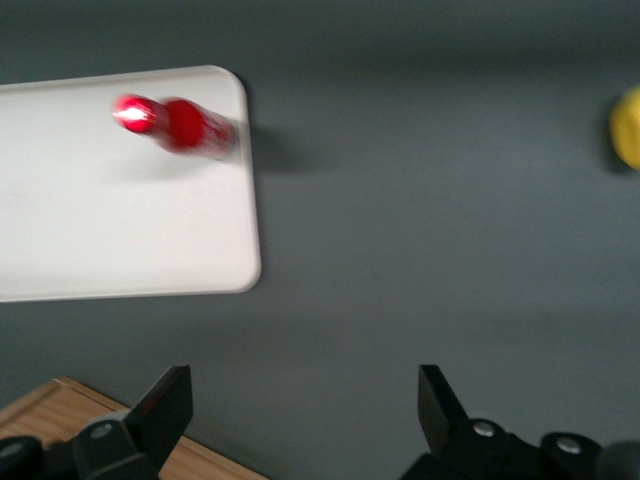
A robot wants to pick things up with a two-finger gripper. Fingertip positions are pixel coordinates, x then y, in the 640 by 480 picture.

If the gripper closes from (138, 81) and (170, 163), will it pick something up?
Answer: Yes

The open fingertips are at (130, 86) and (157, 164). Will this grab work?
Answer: Yes

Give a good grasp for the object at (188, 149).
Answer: [[146, 71], [180, 165]]

